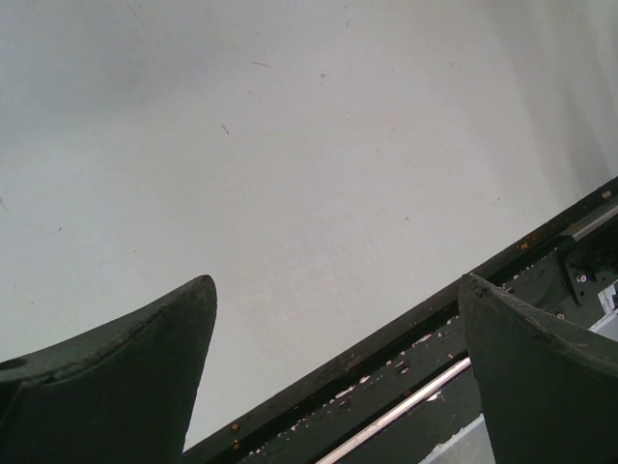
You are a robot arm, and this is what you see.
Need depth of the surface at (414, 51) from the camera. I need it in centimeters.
41.6 cm
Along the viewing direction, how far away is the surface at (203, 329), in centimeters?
13.7 cm
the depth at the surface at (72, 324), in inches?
13.6 in
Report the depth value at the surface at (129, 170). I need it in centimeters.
35.1 cm
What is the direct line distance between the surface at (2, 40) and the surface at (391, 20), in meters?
0.327 m
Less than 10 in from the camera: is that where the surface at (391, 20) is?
no
